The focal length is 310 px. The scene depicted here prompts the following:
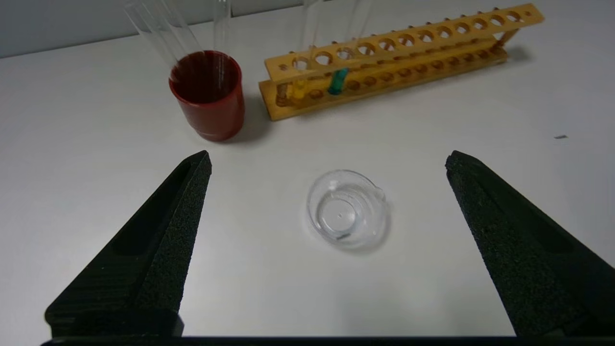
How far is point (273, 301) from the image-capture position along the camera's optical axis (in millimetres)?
347

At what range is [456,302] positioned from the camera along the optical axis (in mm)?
357

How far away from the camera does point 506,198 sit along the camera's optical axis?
0.092 metres

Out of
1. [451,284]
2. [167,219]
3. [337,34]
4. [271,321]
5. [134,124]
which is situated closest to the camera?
[167,219]

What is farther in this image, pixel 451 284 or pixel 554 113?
pixel 554 113

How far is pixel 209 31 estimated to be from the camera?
50.6 cm

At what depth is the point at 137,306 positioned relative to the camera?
0.217 feet

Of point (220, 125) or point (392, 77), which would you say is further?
point (392, 77)

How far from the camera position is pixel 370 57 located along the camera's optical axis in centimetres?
38.9

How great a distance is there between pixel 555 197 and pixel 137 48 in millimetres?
656

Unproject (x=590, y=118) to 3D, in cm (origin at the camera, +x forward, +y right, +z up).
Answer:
(48.7, 45.3, 8.2)

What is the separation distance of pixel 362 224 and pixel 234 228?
159 millimetres

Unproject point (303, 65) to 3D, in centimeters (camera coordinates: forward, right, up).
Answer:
(38.7, -0.1, 13.1)

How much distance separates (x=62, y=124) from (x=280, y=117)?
30.0cm

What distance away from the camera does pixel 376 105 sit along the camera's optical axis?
469 millimetres

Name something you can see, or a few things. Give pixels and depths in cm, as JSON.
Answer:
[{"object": "container", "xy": [347, 215], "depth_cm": 39.2}]

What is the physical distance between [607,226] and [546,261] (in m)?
0.487

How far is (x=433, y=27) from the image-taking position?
1.374 feet
